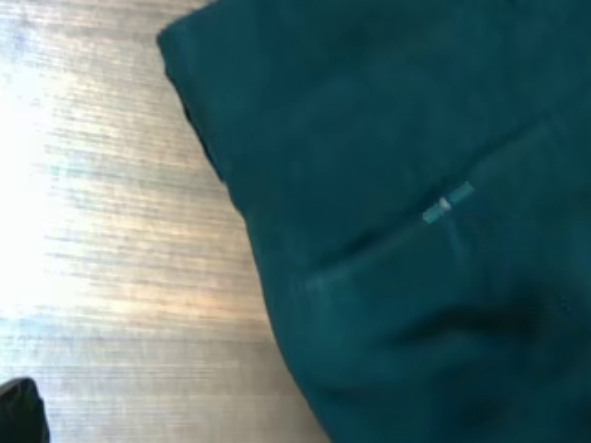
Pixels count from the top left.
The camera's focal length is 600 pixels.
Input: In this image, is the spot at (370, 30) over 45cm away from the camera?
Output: no
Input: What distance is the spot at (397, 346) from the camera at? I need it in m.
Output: about 0.223m
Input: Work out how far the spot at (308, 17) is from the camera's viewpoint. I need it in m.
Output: about 0.226m
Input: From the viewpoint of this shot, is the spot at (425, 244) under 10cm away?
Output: no
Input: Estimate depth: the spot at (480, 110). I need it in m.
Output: about 0.238m
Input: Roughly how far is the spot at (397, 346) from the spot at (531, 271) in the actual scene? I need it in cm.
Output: about 6.4cm
